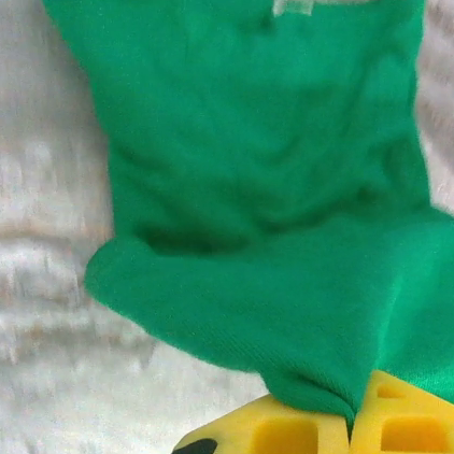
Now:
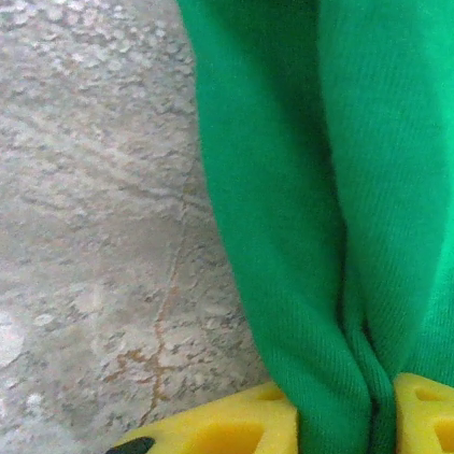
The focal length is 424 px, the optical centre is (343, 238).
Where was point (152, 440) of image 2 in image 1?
on the gripper
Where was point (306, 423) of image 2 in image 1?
on the gripper
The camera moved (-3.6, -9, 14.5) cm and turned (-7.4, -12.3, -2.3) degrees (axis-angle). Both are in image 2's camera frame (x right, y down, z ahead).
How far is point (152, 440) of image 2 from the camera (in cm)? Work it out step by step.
Match in image 1: it moves with the camera, so can't triangulate
Depth by eye: about 6.4 cm
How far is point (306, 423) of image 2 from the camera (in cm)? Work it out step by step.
Match in image 1: it moves with the camera, so can't triangulate
Depth by eye: about 7.3 cm
